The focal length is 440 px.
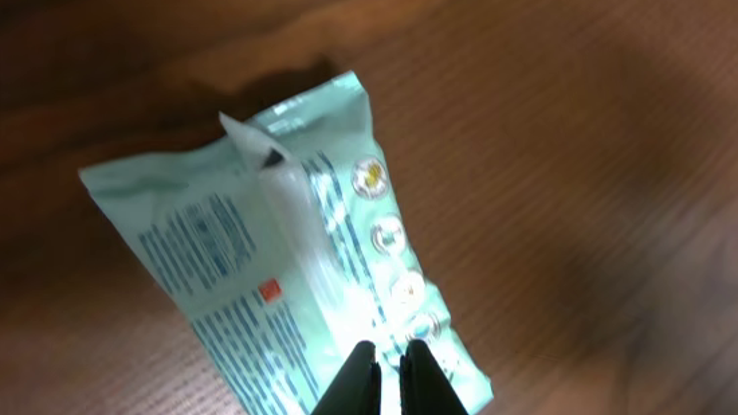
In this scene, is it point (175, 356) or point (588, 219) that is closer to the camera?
point (175, 356)

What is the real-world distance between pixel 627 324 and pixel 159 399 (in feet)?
0.668

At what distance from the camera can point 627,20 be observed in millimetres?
204

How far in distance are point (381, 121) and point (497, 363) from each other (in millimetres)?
110

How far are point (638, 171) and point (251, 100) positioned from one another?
183 millimetres

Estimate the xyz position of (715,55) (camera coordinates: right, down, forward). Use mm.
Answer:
(191, -83, 228)

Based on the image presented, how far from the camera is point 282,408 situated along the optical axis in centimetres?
12.7

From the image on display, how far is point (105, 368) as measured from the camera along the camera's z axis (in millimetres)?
132

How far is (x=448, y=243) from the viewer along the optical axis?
171mm

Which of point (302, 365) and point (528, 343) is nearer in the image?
point (302, 365)

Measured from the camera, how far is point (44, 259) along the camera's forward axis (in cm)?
12.7

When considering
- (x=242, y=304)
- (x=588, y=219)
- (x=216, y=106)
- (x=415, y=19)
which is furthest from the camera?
(x=588, y=219)

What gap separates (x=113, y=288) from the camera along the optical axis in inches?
5.21

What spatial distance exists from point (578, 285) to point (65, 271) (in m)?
0.196

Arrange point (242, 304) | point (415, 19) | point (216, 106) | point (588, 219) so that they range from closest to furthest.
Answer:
1. point (242, 304)
2. point (216, 106)
3. point (415, 19)
4. point (588, 219)

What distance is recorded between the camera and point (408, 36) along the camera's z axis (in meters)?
0.164

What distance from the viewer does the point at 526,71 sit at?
18.4cm

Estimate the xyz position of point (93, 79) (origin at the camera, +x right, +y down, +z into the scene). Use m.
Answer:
(-0.080, -0.037, 0.130)

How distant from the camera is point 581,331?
0.641 feet

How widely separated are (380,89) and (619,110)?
0.124 metres

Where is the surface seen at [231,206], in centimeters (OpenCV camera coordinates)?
(-3.7, 0.0, 11.9)

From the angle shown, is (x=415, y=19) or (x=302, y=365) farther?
(x=415, y=19)

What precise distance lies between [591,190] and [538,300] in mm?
57
